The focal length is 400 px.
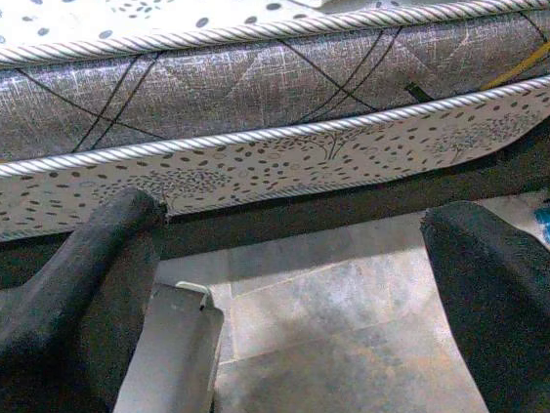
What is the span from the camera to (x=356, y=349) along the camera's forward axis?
572 millimetres

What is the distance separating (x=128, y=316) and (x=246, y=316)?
505 millimetres

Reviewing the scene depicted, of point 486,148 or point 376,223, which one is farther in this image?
point 376,223

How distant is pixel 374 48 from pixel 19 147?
0.216 meters

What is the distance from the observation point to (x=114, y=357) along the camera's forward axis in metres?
0.072

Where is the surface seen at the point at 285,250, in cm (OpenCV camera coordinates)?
(1.6, 6.7, 60.2)

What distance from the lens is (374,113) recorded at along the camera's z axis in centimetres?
26.9

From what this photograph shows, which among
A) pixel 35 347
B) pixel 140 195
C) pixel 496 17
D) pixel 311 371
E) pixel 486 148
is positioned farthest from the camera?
pixel 311 371

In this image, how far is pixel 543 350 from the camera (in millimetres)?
62

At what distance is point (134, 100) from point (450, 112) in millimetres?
222

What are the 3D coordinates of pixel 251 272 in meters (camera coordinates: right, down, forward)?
(-0.034, 0.098, 0.586)

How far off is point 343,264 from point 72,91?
1.555ft

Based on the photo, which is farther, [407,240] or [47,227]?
[407,240]

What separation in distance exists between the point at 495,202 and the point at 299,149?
0.491 meters

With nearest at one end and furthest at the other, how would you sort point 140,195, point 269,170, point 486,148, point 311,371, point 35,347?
1. point 35,347
2. point 140,195
3. point 269,170
4. point 486,148
5. point 311,371

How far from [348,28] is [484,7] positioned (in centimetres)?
8.1

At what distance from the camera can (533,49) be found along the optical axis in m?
0.260

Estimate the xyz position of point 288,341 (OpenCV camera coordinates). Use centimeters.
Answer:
(1.9, 18.9, 56.2)

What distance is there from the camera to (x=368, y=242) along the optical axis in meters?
0.617

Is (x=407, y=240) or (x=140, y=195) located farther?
(x=407, y=240)

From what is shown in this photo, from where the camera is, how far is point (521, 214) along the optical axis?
649 mm

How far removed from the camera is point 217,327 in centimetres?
28.7

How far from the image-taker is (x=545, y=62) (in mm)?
274
